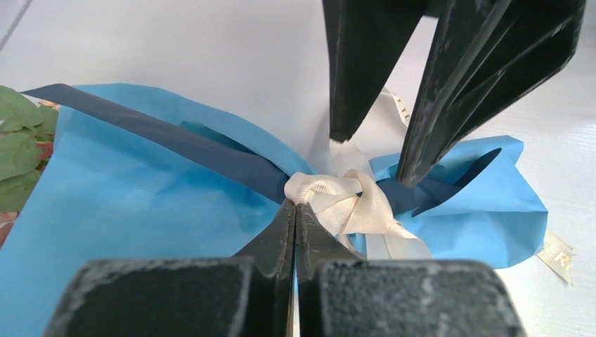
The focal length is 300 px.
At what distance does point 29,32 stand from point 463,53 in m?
0.514

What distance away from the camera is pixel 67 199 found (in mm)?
202

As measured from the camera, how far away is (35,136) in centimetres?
25.0

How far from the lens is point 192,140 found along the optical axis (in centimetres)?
18.5

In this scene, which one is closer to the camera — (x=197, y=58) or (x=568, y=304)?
(x=568, y=304)

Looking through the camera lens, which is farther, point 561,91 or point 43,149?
point 561,91

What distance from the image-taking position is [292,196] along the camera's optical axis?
136 millimetres

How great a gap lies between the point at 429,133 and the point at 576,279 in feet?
0.769

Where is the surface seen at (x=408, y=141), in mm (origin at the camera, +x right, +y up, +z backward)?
(44, 11, -122)

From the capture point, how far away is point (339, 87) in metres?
0.142

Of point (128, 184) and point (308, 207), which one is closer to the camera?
point (308, 207)

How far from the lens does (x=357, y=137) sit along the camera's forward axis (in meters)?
0.295

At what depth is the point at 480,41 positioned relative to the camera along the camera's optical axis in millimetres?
91

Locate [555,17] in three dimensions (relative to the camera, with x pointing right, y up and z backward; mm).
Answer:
(87, 52, -102)

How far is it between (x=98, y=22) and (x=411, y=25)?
15.92 inches

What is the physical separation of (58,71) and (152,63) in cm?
11.9

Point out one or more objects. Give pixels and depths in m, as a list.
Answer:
- limp cream fabric ribbon [352, 200]: 0.154 m

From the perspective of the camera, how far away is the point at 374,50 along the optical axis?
0.144 metres
